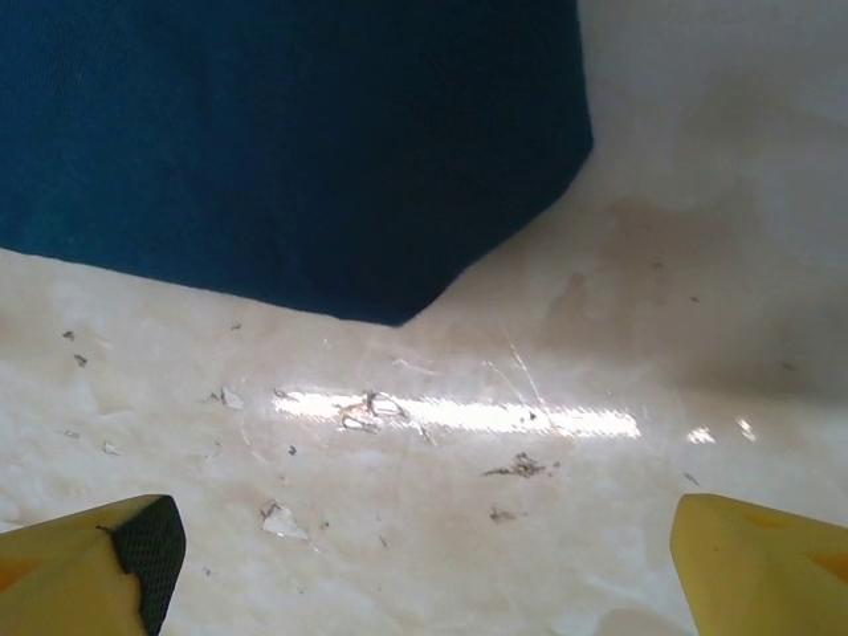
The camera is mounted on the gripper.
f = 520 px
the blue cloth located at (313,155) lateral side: left
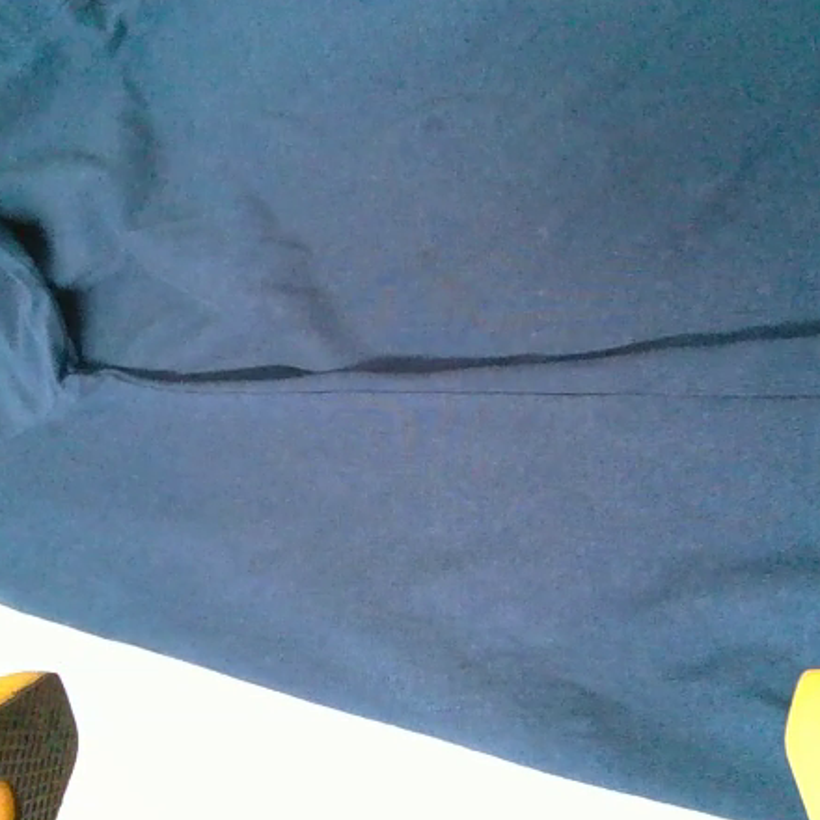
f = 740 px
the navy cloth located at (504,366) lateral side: right
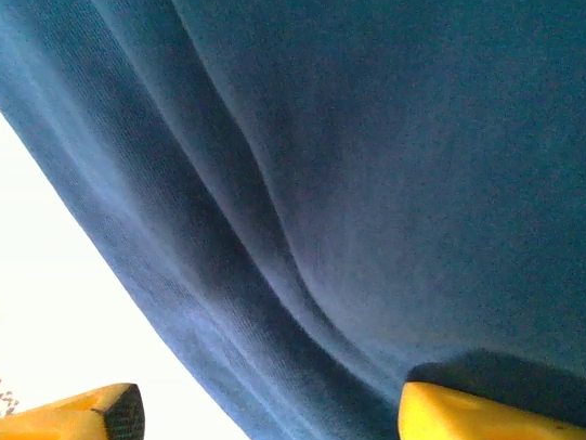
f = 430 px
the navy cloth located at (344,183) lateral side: right
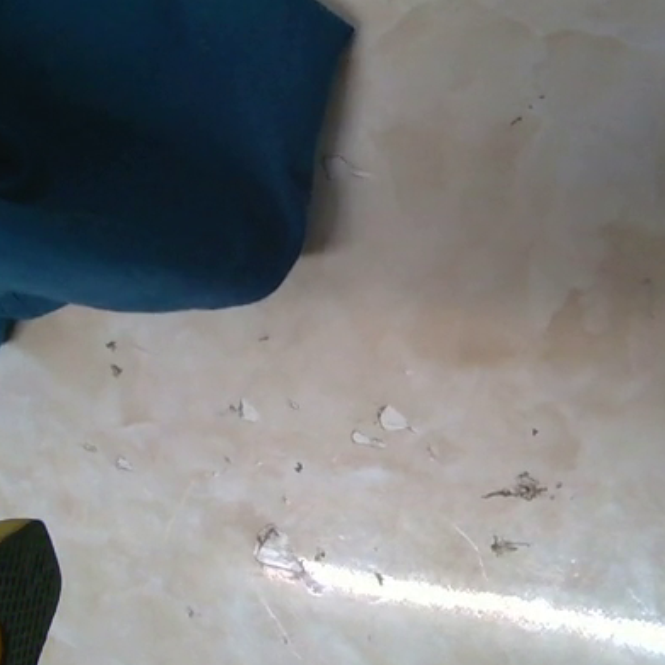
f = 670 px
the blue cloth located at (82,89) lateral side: left
